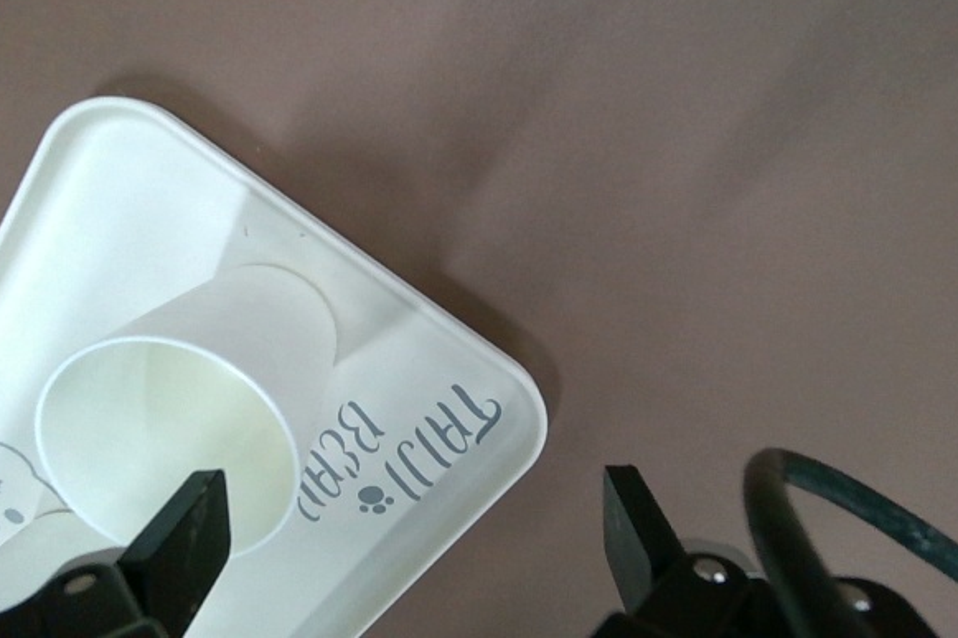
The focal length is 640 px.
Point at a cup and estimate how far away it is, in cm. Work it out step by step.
Location: (111, 439)
Edge pixels: (146, 315), (268, 538)
Apparent span = √((268 - 146)² + (538 - 315)²) = 254 px
Real span ≈ 7.4 cm
Depth = focal length · real span / apparent span = 640 · 7.4 / 254 = 18.6 cm
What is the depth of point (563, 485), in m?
0.273
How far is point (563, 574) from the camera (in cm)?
28.9
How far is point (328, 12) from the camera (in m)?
0.218
